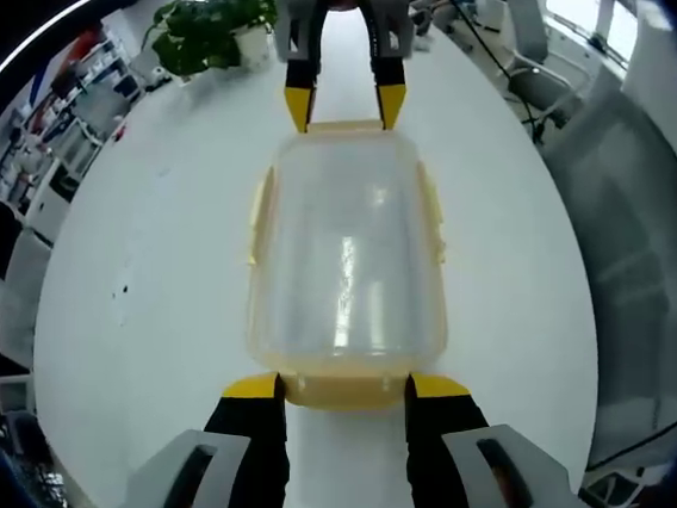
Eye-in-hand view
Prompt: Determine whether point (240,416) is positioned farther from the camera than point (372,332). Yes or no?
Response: No.

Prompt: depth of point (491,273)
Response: 0.21 m.

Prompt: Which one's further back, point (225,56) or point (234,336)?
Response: Point (225,56).

